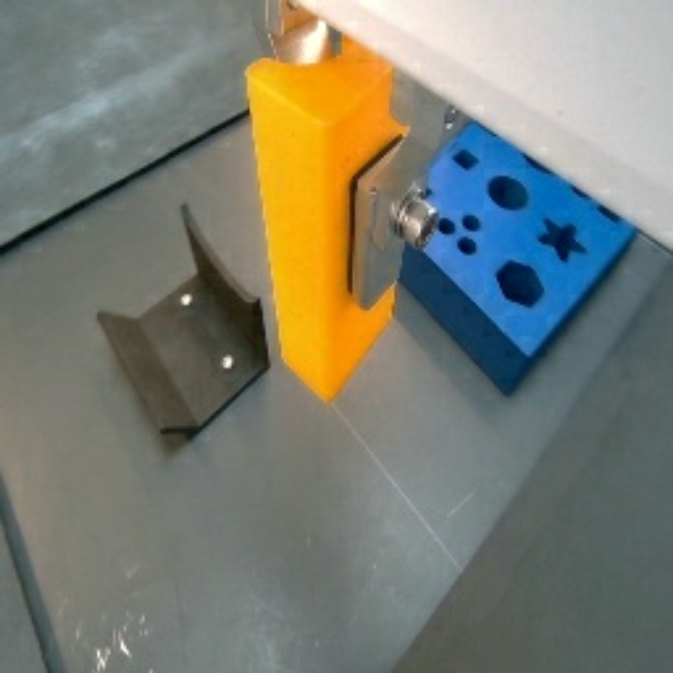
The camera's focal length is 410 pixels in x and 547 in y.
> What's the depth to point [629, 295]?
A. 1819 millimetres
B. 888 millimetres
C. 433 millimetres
C
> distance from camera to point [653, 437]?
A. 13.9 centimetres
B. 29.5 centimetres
B
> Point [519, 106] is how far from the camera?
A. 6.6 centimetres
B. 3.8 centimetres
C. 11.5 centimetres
A
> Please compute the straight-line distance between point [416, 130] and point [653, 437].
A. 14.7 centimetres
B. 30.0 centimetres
B
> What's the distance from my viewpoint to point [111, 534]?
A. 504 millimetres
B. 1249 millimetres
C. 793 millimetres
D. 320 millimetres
D
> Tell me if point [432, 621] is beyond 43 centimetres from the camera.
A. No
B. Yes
A
